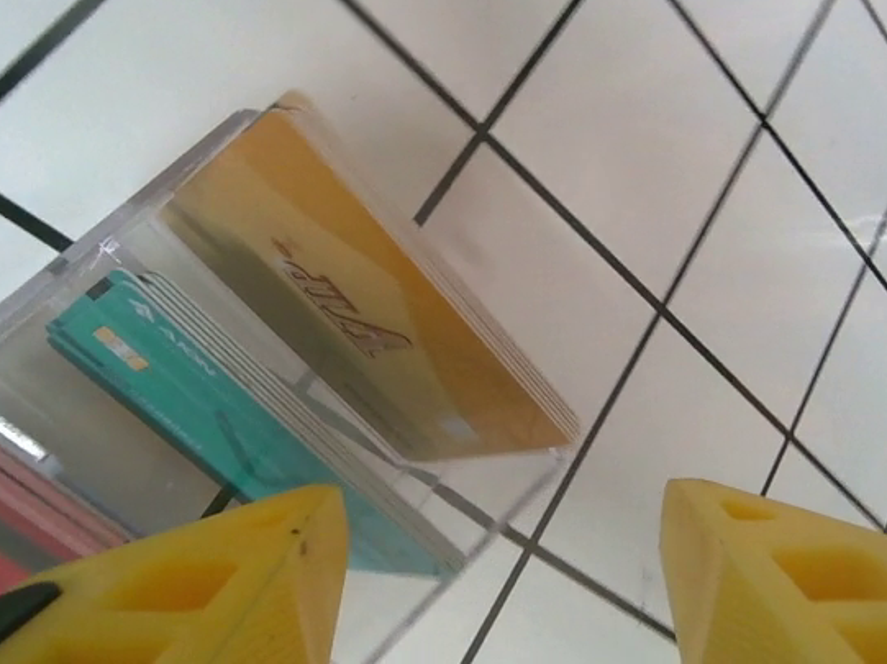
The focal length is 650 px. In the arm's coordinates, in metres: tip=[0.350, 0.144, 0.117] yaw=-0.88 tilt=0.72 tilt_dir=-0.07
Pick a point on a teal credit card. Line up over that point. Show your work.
Teal credit card: pixel (117, 335)
Spot straight below the gripper: (399, 460)
Gap right in the picture ≈ -0.049 m
Gap up in the picture ≈ 0.027 m
Picture right, in the arm's axes = (cos(yaw), sin(yaw)) = (cos(-0.88), sin(-0.88)) = (0.637, -0.771)
Picture up, in the arm's axes = (-sin(yaw), cos(yaw)) = (0.771, 0.637)
Move = gap right × picture right + gap up × picture up = -0.049 × (0.637, -0.771) + 0.027 × (0.771, 0.637) = (-0.010, 0.055) m
New position = tip + move = (0.350, 0.144) + (-0.010, 0.055) = (0.340, 0.199) m
Distance to move = √((-0.010)² + 0.055²) = 0.056 m
Lined up already (within 0.02 m)? 0.056 ≥ 0.02, so no
